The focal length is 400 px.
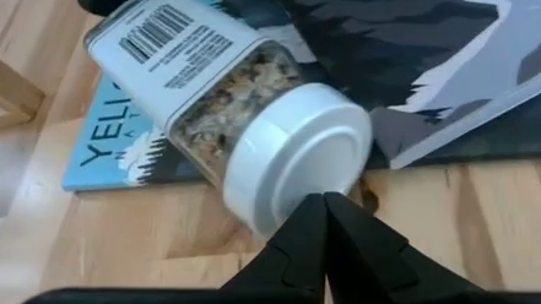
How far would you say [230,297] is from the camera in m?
0.036

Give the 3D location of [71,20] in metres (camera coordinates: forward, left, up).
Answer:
(0.269, 0.135, 0.090)

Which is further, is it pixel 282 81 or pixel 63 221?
pixel 63 221

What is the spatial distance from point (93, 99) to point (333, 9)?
0.442 ft

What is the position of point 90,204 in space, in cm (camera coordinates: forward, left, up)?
(17.4, 7.9, -2.3)

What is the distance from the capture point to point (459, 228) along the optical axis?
116 mm

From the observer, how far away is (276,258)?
0.229ft

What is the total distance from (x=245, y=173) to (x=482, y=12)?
0.333 ft

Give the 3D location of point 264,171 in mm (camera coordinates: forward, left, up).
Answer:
(96, 1, -5)

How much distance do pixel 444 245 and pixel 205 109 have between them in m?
0.079

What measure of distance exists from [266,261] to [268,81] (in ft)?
0.177

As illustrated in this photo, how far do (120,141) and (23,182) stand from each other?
6.3cm

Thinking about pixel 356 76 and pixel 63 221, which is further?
pixel 63 221

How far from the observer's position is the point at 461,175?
4.86 inches

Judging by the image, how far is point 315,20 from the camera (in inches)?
6.50

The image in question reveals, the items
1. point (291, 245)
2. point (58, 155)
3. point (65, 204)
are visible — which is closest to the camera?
point (291, 245)

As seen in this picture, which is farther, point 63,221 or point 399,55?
point 63,221

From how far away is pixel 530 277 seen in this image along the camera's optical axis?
0.340ft

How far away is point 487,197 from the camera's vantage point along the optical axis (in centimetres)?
11.7

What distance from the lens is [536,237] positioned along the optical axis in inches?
4.25

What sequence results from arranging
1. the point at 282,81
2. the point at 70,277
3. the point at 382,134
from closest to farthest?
the point at 282,81 → the point at 382,134 → the point at 70,277

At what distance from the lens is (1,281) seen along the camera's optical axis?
0.169m

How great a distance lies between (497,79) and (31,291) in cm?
18.9
